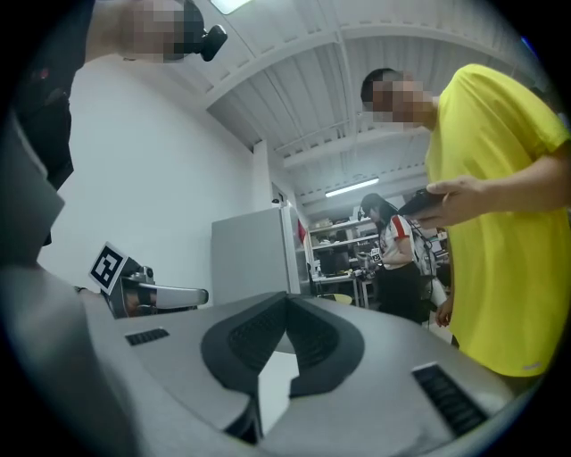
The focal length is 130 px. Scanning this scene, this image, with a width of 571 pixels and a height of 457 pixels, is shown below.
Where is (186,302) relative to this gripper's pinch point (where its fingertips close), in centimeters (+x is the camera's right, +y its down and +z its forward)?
(-13.8, 5.8, 4.8)

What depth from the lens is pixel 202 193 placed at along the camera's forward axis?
949 millimetres

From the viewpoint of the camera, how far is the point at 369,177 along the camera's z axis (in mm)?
3022

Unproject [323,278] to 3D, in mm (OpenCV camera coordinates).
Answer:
(763, 1072, 2562)

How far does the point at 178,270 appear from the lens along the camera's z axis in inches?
26.50

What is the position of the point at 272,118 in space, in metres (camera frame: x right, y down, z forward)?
(-0.172, -1.416, 1.492)

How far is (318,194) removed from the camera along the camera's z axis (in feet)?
11.966

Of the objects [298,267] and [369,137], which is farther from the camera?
[369,137]

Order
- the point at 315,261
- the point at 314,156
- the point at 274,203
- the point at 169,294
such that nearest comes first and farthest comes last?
the point at 169,294 < the point at 274,203 < the point at 314,156 < the point at 315,261

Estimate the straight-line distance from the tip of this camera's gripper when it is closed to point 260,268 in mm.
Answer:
631

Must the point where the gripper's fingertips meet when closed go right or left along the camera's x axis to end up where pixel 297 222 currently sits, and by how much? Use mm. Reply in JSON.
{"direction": "right", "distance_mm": 84}

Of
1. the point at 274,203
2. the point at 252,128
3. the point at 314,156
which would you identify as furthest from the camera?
the point at 314,156

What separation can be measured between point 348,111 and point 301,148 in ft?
3.069

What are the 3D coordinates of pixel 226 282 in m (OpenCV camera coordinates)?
(-0.356, 0.339, 0.734)

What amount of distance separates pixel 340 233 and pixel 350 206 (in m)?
0.932

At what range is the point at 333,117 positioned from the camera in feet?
4.945

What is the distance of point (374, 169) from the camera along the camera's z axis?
2.697m

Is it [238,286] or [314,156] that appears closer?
[238,286]

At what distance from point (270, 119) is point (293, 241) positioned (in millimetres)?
1719

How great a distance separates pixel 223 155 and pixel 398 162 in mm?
3567

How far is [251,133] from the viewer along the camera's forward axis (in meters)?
1.676

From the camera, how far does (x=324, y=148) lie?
1.970 m

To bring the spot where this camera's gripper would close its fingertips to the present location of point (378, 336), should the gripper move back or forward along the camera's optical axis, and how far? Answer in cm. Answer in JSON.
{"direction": "back", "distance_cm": 5.9}

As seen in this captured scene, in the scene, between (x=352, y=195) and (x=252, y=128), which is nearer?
(x=252, y=128)

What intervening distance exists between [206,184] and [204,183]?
0.017 m

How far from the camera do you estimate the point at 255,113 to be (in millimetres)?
1392

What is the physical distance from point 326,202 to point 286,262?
347.3 centimetres
